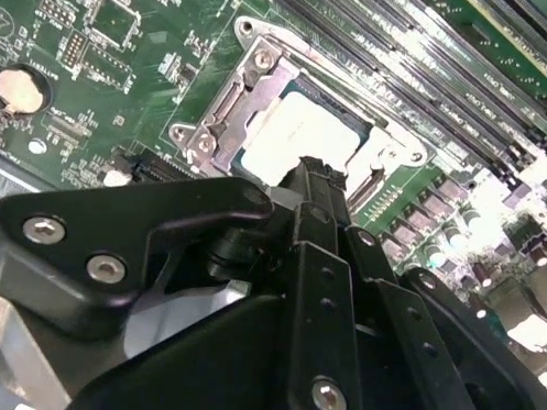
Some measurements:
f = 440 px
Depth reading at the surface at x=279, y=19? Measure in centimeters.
17.4

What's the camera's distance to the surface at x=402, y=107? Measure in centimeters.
18.8

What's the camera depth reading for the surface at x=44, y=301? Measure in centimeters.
6.6

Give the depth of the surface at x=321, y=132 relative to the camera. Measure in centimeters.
18.8

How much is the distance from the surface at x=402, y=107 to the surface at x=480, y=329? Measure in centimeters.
11.1

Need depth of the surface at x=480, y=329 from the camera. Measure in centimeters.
10.4

